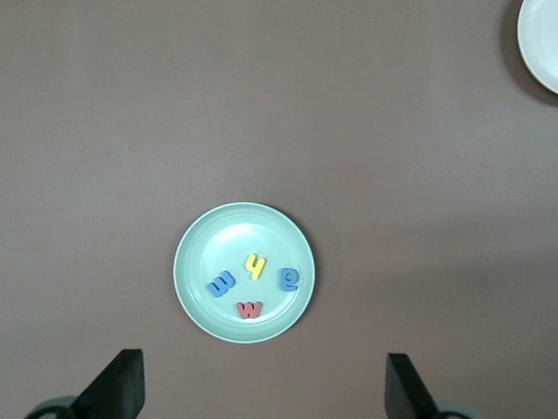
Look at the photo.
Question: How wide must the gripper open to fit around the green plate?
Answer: That'd be about 199 mm.

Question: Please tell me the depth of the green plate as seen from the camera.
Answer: Roughly 599 mm from the viewpoint.

